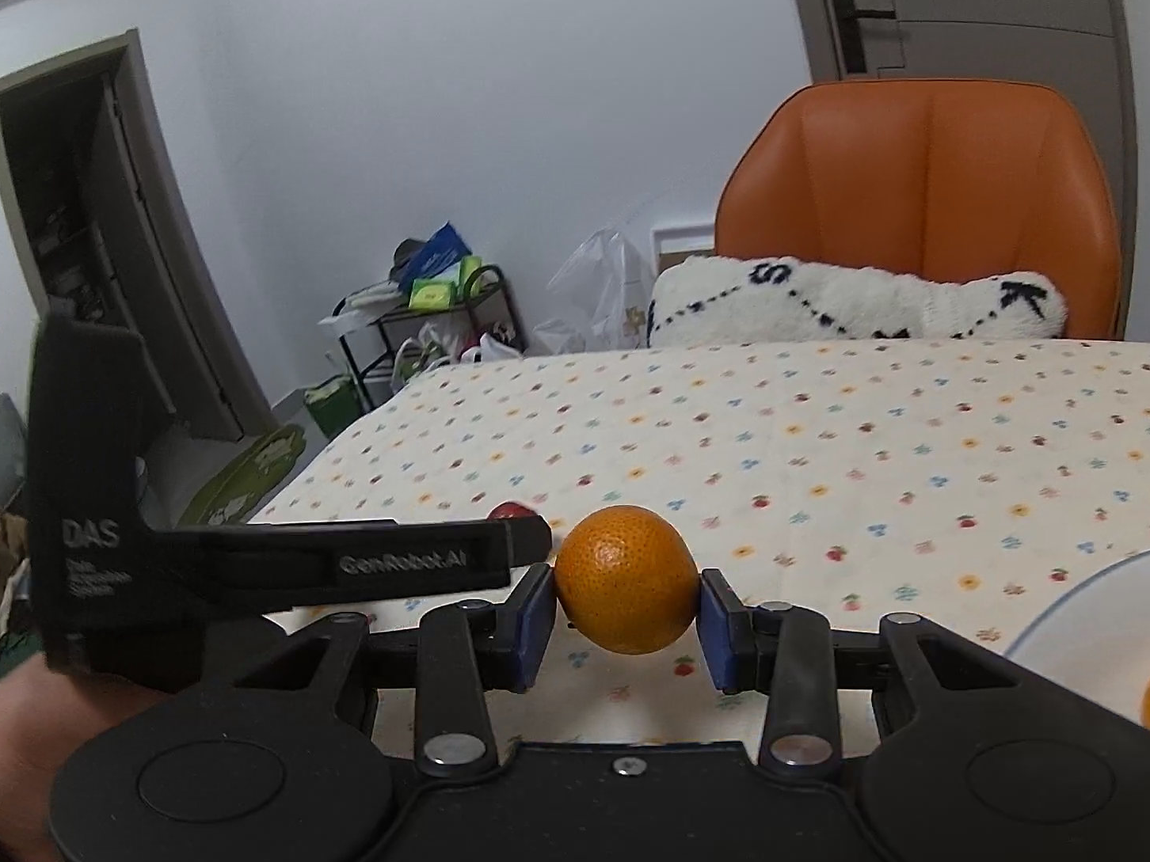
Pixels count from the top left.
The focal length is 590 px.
Planning a pinch grasp on the small orange fruit @ [627, 581]: how wide is it? 3.1cm
How far is the plate from me, looking through this camera? 11.9cm
